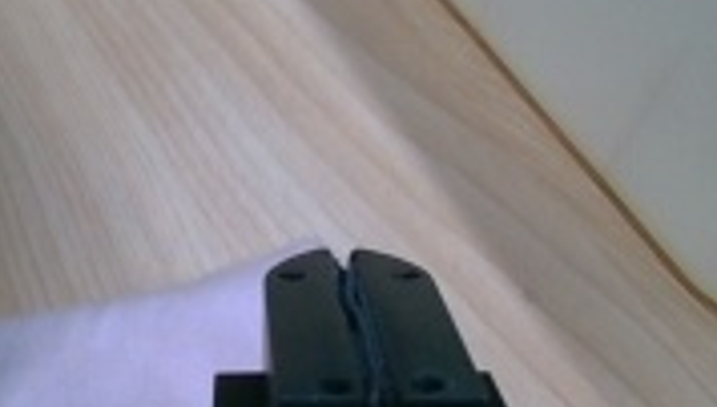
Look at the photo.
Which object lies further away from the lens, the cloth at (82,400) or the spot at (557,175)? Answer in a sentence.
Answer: Of the cloth at (82,400) and the spot at (557,175), the one with the larger depth is the spot at (557,175).
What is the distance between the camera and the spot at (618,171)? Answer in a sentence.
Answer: Seen from the camera, the spot at (618,171) lies at a depth of 8.7 in.
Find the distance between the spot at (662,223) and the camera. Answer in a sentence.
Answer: From the viewpoint of this photo, the spot at (662,223) is 8.4 in away.
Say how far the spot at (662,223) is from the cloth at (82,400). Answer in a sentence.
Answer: distance from the spot at (662,223) to the cloth at (82,400) is roughly 5.6 in
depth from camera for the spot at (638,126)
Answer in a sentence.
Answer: From the viewpoint of this photo, the spot at (638,126) is 8.3 in away.
